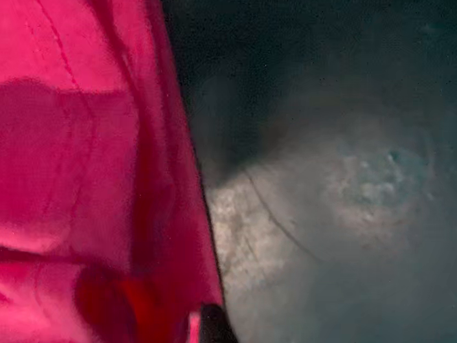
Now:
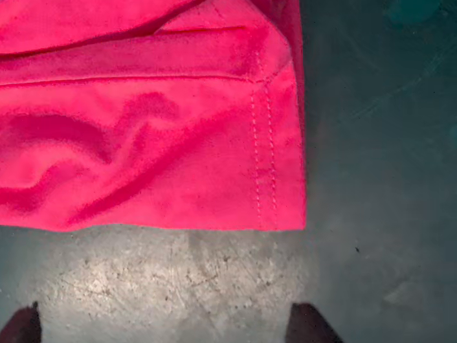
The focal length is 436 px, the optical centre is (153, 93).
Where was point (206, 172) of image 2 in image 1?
out of view
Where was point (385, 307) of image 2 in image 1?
out of view
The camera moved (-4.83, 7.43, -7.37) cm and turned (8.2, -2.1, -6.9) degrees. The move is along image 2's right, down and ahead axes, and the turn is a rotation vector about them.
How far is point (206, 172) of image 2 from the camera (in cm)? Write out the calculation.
Match in image 1: out of view, so can't triangulate
Depth by eye ≈ 18.9 cm
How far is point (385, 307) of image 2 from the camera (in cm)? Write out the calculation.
Match in image 1: out of view, so can't triangulate
Depth by eye ≈ 19.7 cm
